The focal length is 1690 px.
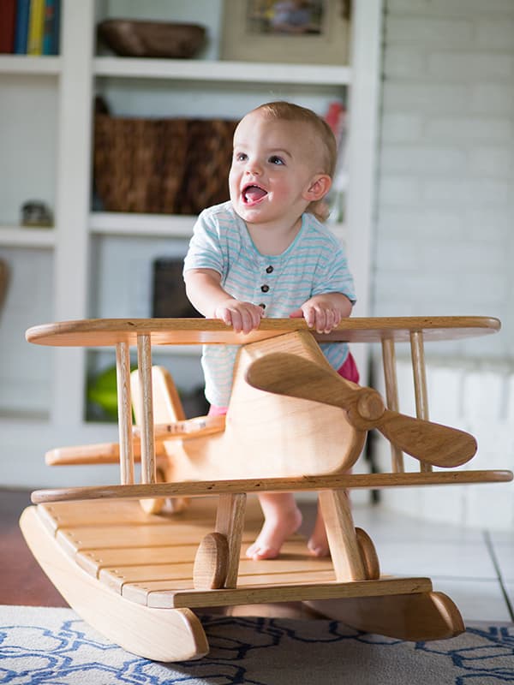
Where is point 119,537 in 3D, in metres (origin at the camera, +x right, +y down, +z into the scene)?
(-0.24, 0.34, 2.96)

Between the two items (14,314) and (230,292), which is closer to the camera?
(230,292)

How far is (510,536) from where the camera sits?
4.25 metres

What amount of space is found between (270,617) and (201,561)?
1.48ft

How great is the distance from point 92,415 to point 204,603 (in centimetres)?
326

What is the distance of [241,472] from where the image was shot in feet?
8.50

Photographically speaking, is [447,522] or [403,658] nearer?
[403,658]

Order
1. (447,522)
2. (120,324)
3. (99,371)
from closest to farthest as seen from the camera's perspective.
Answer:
(120,324) → (447,522) → (99,371)

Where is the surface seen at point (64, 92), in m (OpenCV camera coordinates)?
(-0.56, -0.73, 4.96)

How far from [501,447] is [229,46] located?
1.68 m

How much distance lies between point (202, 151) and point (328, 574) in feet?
8.65

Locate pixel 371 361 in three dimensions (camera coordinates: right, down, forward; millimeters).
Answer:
(345, 58, 5109)

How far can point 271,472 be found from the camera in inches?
94.6

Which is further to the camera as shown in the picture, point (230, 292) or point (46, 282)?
point (46, 282)

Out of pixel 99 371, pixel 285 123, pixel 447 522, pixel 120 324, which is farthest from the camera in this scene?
pixel 99 371

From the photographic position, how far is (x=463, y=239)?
5286 mm

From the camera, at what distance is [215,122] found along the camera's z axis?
501 cm

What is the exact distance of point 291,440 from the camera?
2.32m

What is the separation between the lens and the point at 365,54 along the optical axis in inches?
193

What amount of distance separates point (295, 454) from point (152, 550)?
582 millimetres

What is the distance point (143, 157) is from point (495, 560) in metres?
1.92

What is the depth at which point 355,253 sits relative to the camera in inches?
195

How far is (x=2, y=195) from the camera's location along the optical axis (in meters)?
5.62
